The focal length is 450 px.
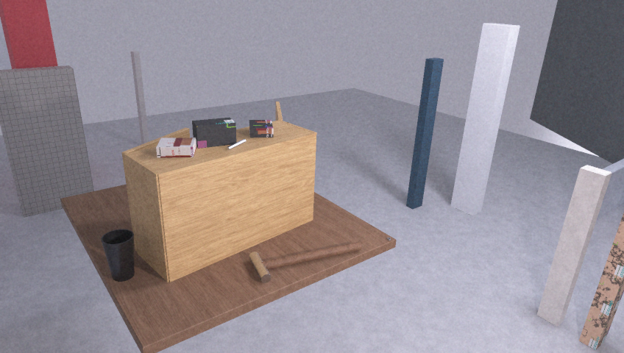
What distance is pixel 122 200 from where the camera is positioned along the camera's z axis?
1.526 meters

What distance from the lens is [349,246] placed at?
126.4 centimetres

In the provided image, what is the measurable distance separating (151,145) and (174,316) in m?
0.459

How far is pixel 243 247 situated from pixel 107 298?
1474 mm

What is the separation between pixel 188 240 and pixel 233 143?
283 millimetres

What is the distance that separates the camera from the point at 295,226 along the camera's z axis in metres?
1.397

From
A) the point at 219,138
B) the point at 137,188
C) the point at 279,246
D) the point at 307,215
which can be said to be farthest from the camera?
the point at 307,215

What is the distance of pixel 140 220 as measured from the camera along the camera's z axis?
1.152m

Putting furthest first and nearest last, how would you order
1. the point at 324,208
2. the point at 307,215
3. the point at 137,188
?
1. the point at 324,208
2. the point at 307,215
3. the point at 137,188

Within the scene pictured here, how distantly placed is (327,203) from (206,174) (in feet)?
1.872

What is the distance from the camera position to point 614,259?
6.494 ft

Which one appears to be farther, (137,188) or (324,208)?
(324,208)

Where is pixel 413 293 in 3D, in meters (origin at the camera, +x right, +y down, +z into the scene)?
(0.564, 0.654, 2.485)

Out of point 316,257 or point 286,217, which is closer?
point 316,257

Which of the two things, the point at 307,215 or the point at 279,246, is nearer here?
the point at 279,246

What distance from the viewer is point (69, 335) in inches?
82.68

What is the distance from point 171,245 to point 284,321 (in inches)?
51.03

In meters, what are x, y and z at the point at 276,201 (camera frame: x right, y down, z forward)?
(-0.104, 0.074, 1.302)

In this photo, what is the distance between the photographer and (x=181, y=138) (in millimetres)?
1154

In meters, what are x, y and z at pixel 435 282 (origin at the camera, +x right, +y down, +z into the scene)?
(0.721, 0.614, 2.593)

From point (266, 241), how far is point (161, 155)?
403 millimetres

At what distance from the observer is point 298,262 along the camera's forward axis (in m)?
1.207

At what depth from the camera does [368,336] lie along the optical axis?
2.168 m
